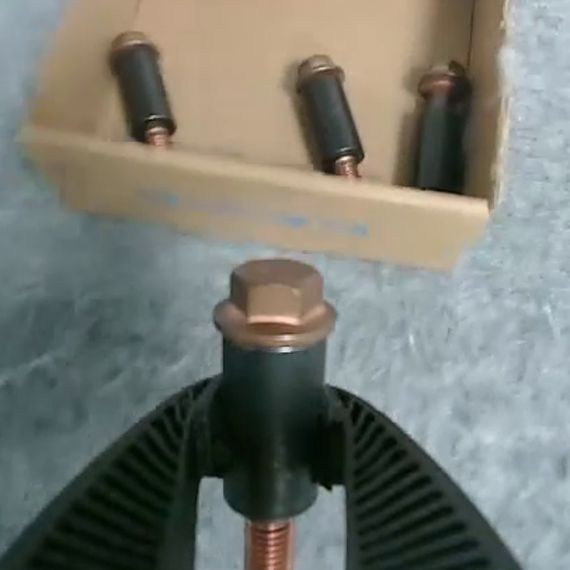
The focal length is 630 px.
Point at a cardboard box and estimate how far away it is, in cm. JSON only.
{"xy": [232, 13], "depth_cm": 28.6}
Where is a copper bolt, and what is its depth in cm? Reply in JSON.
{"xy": [270, 539], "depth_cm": 12.1}
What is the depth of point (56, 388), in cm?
22.2
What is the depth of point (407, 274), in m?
0.24
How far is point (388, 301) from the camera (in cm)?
23.6
